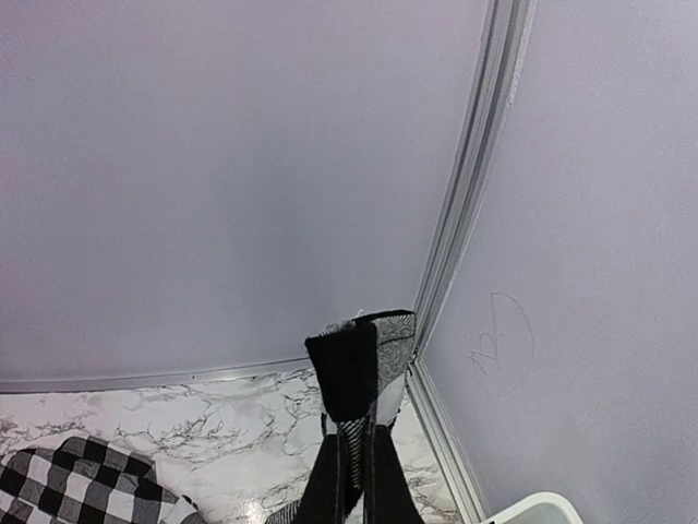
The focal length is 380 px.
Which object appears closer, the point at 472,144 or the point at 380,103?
the point at 380,103

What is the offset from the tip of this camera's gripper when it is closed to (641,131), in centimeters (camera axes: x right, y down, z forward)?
(23.9, -15.3, 12.6)

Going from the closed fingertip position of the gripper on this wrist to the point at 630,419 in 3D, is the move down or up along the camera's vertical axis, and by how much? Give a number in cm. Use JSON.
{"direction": "down", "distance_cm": 9.0}

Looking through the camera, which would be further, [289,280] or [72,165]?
[289,280]

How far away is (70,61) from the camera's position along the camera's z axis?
0.258m

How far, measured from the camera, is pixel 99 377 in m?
0.526

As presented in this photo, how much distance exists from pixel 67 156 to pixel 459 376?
59.1 centimetres

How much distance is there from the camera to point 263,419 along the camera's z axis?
0.519 metres

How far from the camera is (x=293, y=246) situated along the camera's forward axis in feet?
1.530

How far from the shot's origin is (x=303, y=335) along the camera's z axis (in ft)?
1.914

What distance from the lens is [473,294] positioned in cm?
48.8

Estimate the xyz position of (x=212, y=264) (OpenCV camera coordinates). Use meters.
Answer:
(-0.159, 0.007, 0.451)

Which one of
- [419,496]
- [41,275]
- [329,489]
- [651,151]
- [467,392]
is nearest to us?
[329,489]

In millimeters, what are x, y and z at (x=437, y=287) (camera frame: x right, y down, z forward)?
(149, 43, 558)

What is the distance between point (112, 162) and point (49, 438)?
456 millimetres

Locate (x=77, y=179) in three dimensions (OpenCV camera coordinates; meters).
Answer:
(-0.283, -0.086, 0.333)

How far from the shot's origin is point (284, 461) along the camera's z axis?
0.472 meters

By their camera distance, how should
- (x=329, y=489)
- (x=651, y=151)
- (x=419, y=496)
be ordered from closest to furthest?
(x=329, y=489) < (x=651, y=151) < (x=419, y=496)

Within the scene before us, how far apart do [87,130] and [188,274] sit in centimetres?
21.7

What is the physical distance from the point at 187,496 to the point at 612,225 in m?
0.583

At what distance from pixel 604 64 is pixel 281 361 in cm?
59.4

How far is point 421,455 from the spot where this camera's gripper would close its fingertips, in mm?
475

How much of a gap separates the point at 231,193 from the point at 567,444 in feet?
1.503

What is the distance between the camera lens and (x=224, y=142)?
14.17 inches

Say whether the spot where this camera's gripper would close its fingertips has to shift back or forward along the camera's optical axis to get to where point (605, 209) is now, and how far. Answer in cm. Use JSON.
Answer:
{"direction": "forward", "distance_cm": 17.6}

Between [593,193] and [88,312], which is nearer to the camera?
[593,193]

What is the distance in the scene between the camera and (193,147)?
35.4cm
